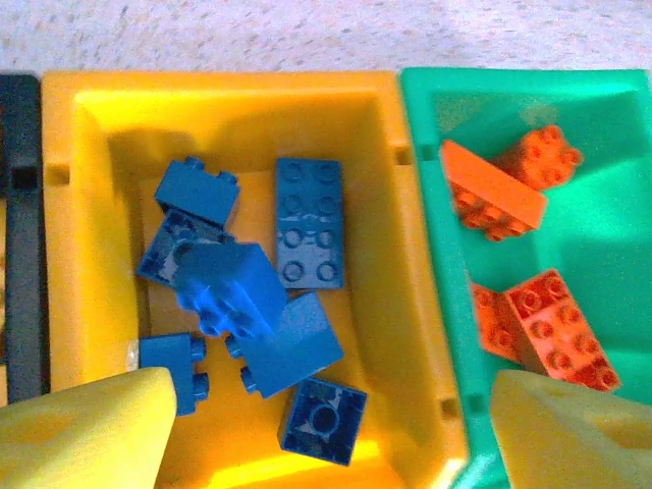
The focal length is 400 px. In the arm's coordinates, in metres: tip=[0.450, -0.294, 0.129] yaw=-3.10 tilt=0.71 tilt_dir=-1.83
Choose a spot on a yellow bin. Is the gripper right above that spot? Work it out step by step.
Yellow bin: at (116, 127)
Spot straight below the gripper: (287, 362)
Error right in the image: about -0.068 m
Error up in the image: about 0.084 m
Image right, in the arm's axes = (cos(yaw), sin(yaw)) = (cos(-3.10), sin(-3.10)) = (-0.999, -0.042)
Image up, in the arm's axes = (-sin(yaw), cos(yaw)) = (0.042, -0.999)
Move = error right * image right + error up * image up = -0.068 * (-0.999, -0.042) + 0.084 * (0.042, -0.999) = (0.071, -0.081) m
New position = tip + move = (0.450, -0.294) + (0.071, -0.081) = (0.521, -0.375) m
Length of the move = sqrt(0.071^2 + (-0.081)^2) = 0.108 m
Lined up (within 0.02 m)? 0.108 >= 0.02, so no
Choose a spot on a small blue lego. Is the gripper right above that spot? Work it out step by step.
Small blue lego: at (309, 183)
Spot straight below the gripper: (287, 362)
Error right in the image: about 0.010 m
Error up in the image: about 0.082 m
Image right, in the arm's axes = (cos(yaw), sin(yaw)) = (cos(-3.10), sin(-3.10)) = (-0.999, -0.042)
Image up, in the arm's axes = (-sin(yaw), cos(yaw)) = (0.042, -0.999)
Move = error right * image right + error up * image up = 0.010 * (-0.999, -0.042) + 0.082 * (0.042, -0.999) = (-0.007, -0.082) m
New position = tip + move = (0.450, -0.294) + (-0.007, -0.082) = (0.443, -0.376) m
Length of the move = sqrt((-0.007)^2 + (-0.082)^2) = 0.082 m
Lined up (within 0.02 m)? 0.082 >= 0.02, so no
